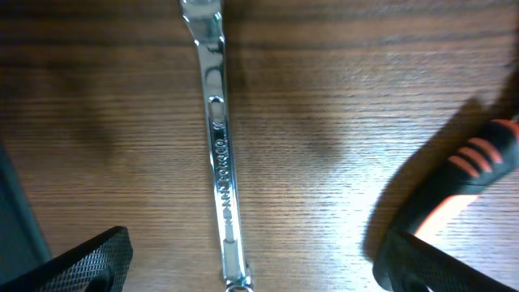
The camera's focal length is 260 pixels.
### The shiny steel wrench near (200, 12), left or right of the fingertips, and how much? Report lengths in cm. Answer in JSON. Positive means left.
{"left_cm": 2.0}

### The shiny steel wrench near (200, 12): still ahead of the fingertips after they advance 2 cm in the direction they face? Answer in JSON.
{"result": true}

